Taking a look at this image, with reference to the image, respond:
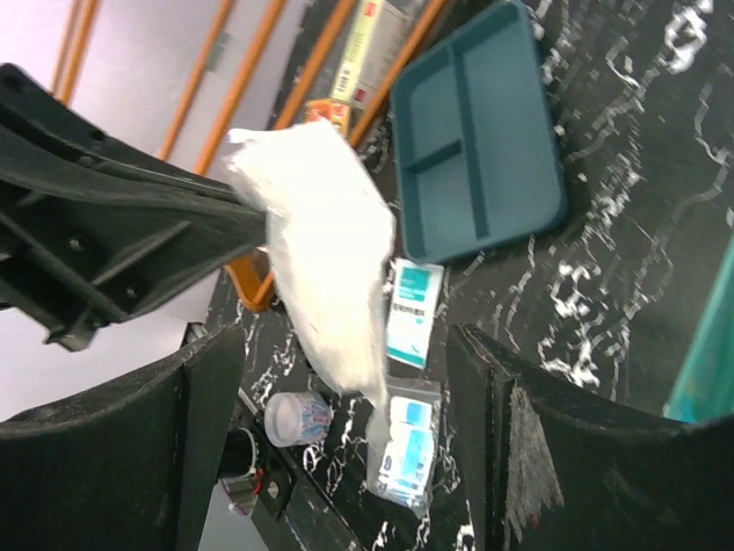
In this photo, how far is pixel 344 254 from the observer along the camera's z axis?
0.17m

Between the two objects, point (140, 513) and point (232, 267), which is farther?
point (232, 267)

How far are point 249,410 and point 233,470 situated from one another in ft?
0.30

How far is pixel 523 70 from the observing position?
406 millimetres

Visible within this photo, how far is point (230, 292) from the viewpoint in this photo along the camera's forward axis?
2.506ft

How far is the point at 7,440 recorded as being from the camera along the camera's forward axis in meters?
0.05

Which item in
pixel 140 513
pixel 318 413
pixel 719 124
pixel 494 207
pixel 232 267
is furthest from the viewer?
pixel 232 267

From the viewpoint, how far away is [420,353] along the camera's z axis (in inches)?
17.59

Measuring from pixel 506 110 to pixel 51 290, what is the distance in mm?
376

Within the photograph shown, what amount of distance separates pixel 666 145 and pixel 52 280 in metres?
0.38

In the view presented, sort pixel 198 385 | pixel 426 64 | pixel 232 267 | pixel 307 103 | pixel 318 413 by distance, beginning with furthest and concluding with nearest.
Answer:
pixel 232 267 > pixel 307 103 > pixel 318 413 > pixel 426 64 > pixel 198 385

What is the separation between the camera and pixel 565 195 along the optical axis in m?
0.35

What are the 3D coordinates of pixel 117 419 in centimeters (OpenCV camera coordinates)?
(-3.9, 2.2, 7.0)

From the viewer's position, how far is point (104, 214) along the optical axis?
17.9 cm

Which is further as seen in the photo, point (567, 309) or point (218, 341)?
point (567, 309)

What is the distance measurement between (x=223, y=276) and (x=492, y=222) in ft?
1.72

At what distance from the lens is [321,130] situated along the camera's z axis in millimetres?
183

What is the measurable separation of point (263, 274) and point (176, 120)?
0.762ft

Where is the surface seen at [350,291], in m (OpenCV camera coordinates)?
(-0.006, 0.006, 0.168)

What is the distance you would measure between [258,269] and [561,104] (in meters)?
0.46

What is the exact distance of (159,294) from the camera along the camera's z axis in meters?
0.20

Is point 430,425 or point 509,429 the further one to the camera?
point 430,425

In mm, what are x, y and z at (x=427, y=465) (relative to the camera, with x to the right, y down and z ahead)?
(55, 174, 414)
